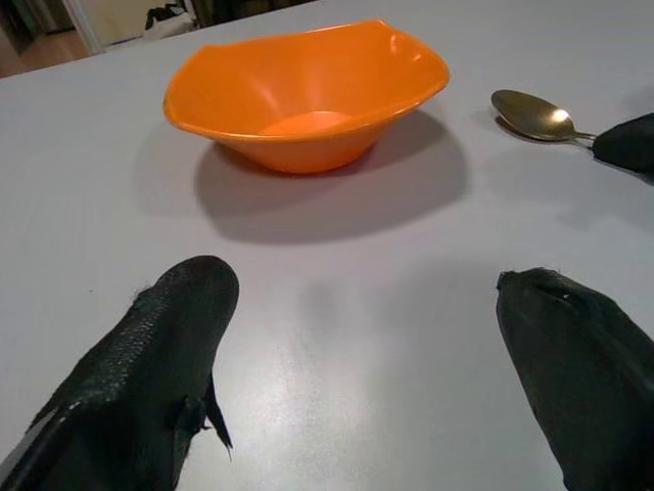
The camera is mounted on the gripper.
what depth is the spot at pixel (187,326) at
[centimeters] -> 7.5 cm
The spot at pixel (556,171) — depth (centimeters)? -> 26.5 cm
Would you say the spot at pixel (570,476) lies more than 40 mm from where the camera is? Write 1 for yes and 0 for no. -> 1
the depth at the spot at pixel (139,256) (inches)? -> 9.6 in
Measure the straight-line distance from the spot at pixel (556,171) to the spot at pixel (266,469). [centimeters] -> 24.1 cm
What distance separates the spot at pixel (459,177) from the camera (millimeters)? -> 271 mm
